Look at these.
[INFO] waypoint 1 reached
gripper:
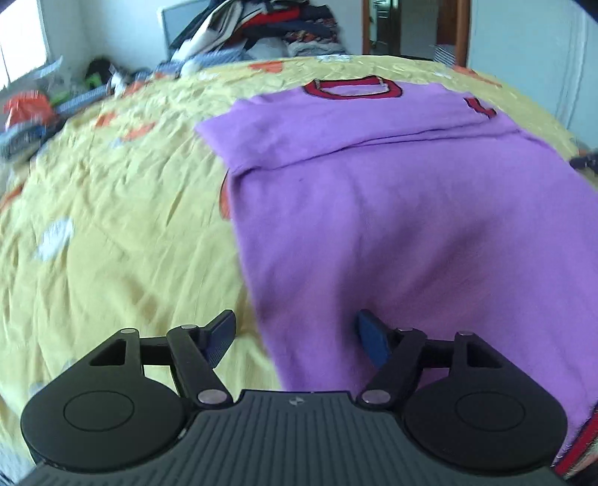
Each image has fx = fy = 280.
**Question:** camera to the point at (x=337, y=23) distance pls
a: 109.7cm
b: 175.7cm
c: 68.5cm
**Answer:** b

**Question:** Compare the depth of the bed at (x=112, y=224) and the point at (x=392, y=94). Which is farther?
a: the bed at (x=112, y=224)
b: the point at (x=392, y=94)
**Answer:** b

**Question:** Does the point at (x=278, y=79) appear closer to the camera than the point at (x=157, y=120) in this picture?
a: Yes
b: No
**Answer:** b

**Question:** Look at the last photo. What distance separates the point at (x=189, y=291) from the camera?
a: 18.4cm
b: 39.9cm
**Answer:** a

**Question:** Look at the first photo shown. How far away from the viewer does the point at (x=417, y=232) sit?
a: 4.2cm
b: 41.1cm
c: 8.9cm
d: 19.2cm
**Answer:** d

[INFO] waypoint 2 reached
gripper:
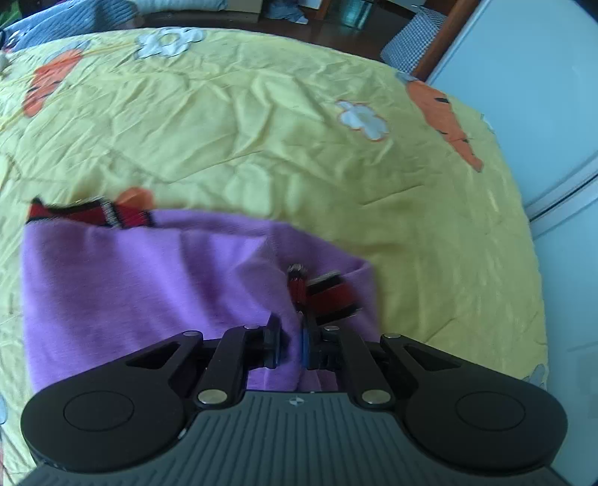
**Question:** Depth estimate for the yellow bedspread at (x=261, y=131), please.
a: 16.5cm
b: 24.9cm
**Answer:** b

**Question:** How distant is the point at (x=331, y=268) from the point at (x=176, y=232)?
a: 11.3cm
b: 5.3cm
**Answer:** a

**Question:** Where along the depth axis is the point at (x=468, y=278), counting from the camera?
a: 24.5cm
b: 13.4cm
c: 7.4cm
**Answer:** a

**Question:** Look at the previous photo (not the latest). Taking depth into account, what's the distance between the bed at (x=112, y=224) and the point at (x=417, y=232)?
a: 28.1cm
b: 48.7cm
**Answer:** a

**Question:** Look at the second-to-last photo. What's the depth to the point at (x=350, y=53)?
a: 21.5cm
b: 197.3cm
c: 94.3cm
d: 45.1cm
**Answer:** b

